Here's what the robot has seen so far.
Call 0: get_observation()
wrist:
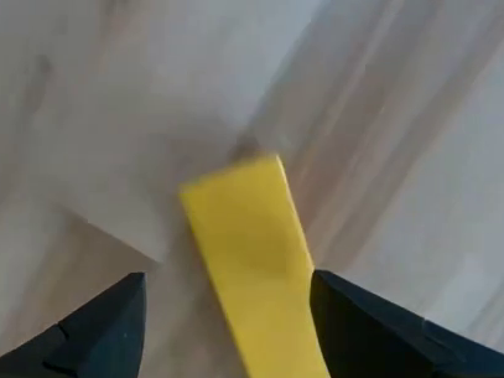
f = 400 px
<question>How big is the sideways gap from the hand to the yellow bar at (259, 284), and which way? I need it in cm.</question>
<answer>Roughly 0.8 centimeters right for the yellow bar at (259, 284).</answer>
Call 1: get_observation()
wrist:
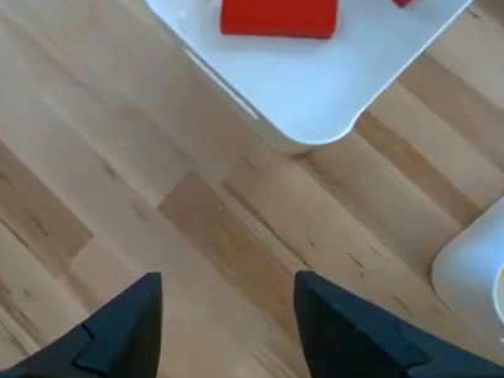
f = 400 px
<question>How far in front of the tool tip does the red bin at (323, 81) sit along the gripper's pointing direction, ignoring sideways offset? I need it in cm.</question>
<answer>19.8 centimeters along the approach axis.</answer>
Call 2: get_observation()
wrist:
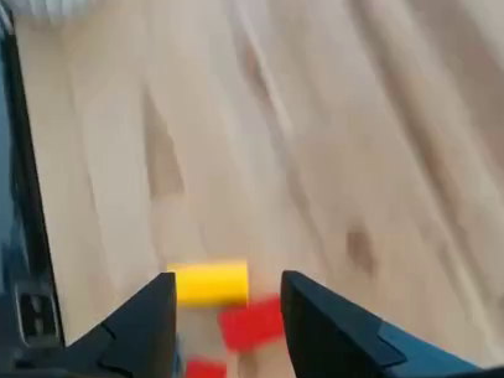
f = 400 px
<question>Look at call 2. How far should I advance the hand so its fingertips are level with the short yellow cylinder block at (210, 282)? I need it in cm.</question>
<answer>The short yellow cylinder block at (210, 282) is 16.4 centimeters ahead.</answer>
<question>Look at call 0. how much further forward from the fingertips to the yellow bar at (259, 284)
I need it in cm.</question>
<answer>About 0.7 centimeters along the axis.</answer>
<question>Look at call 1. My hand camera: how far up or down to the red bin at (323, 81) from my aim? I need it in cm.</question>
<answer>Just 4.8 centimeters up.</answer>
